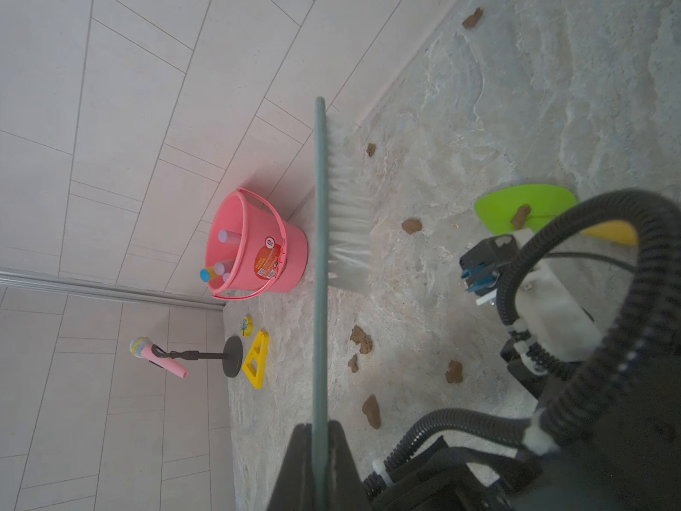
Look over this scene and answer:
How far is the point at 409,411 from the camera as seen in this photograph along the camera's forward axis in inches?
16.35

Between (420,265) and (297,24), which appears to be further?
(297,24)

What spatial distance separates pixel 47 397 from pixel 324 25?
939 millimetres

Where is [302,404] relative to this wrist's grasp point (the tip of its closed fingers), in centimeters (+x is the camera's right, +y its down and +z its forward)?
(-7.4, 23.5, 48.6)

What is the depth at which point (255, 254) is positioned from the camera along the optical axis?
55.0cm

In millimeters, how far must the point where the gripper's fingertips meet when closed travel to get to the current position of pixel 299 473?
26

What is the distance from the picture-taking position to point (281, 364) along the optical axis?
2.156 ft

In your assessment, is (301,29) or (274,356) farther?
(274,356)

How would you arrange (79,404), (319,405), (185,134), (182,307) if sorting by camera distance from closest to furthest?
(319,405) < (185,134) < (79,404) < (182,307)

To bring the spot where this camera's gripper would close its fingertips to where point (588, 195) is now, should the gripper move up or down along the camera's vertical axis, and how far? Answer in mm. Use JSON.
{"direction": "up", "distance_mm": 114}

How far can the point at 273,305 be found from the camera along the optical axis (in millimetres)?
735

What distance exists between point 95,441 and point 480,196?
3.047 feet

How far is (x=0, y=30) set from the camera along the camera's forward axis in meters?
0.366

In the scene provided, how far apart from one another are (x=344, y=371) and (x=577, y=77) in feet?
1.615

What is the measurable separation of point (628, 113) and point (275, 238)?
50.8cm

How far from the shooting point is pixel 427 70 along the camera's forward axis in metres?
0.528

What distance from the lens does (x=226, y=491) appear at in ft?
2.362

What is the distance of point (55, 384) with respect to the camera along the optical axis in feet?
2.014

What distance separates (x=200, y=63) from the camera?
47.3 centimetres

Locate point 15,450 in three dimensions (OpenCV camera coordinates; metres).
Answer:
(-0.683, 0.381, 0.521)

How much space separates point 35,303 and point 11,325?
0.067m

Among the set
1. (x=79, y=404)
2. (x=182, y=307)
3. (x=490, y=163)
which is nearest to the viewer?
(x=490, y=163)

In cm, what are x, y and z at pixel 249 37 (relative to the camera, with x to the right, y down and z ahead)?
(-15.2, -33.0, 47.4)

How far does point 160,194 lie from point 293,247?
1.035 feet

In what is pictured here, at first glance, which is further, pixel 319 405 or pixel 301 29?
pixel 301 29

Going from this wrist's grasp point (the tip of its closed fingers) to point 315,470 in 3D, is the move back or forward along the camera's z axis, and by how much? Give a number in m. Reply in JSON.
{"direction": "back", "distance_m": 0.019}

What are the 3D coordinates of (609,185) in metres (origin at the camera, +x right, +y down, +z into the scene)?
(0.271, -0.065, 0.322)
